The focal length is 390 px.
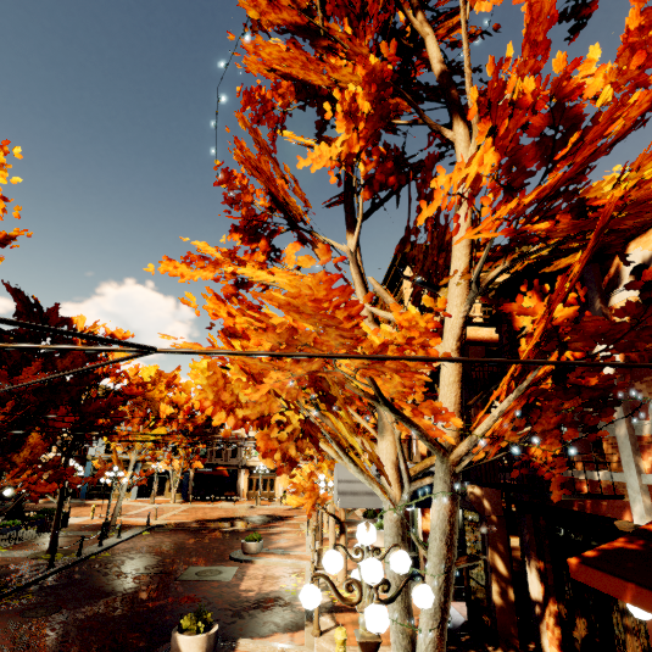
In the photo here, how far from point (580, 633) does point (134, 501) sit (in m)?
39.8

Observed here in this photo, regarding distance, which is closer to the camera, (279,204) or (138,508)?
(279,204)

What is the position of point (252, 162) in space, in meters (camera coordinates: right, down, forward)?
(-1.52, -3.41, 8.18)

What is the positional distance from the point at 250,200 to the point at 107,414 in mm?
15950

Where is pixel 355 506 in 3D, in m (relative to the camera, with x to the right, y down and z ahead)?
(0.90, 5.53, 11.92)

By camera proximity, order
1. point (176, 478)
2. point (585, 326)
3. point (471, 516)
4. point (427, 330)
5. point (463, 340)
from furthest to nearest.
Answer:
point (176, 478) > point (471, 516) > point (463, 340) > point (427, 330) > point (585, 326)

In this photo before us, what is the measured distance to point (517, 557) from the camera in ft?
60.3

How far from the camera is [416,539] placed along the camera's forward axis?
5.07 metres

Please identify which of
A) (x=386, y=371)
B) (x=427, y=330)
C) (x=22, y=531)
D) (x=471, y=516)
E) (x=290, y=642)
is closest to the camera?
(x=386, y=371)

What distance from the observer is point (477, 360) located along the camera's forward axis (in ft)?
6.99

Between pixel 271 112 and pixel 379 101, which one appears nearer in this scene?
pixel 379 101

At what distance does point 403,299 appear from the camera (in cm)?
1932

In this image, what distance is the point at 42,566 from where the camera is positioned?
1613 centimetres

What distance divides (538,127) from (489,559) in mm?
10952

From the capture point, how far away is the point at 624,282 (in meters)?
7.45

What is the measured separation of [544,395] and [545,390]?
0.08m

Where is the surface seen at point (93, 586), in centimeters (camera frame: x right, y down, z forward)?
(-836, 938, 1408)

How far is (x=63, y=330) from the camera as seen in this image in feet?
5.83

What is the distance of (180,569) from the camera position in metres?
16.3

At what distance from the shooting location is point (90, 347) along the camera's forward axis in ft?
6.73

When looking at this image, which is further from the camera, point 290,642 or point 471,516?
point 471,516

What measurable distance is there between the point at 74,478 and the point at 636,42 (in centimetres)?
2202

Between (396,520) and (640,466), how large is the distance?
4.78m
